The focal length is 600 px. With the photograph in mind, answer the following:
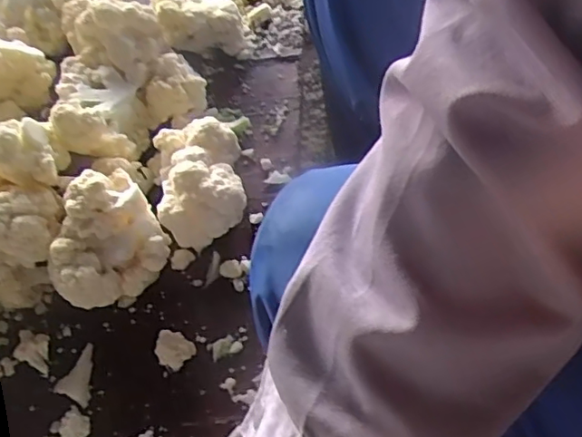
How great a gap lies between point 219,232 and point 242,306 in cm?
5.8

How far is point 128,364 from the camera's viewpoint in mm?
433

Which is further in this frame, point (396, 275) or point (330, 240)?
point (330, 240)

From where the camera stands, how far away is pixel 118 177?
0.44 m

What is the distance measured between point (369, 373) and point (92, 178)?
261 millimetres

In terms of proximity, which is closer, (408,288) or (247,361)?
(408,288)

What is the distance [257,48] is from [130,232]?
23.9cm

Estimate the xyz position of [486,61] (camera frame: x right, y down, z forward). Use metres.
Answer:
(0.073, -0.059, 0.223)

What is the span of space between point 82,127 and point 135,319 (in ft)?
0.50

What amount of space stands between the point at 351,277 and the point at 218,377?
186 mm

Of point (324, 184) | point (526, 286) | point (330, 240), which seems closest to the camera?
point (526, 286)

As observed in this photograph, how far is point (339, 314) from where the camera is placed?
0.26 metres

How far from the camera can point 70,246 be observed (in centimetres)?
41.5

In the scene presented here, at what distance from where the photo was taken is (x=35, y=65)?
1.787 feet

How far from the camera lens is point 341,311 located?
0.26 m

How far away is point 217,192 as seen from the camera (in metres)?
0.43

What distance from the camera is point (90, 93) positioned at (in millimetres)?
497

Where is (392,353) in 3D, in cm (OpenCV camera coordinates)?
(4.3, 5.7, 25.3)

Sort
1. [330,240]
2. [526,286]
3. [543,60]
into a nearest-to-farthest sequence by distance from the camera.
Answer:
1. [543,60]
2. [526,286]
3. [330,240]

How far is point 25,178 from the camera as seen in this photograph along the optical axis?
444mm

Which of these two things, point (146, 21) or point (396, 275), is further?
point (146, 21)

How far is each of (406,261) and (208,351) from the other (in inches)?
8.80

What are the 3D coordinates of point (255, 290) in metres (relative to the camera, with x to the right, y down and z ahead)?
(-0.021, 0.043, 0.355)
